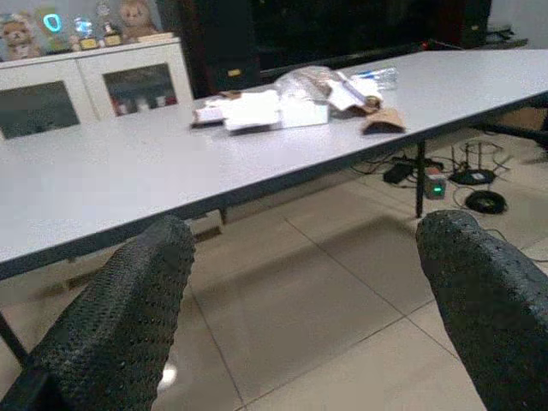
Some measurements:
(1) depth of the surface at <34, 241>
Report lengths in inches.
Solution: Close to 13.9in.
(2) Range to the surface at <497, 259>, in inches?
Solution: I'd estimate 2.8in.
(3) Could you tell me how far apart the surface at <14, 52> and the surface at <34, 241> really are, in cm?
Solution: The distance is about 136.8cm.
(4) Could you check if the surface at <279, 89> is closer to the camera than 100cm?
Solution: Yes
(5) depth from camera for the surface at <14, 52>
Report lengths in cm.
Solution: Somewhere near 131.7cm.
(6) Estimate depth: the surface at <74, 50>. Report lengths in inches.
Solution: That's 53.5in.
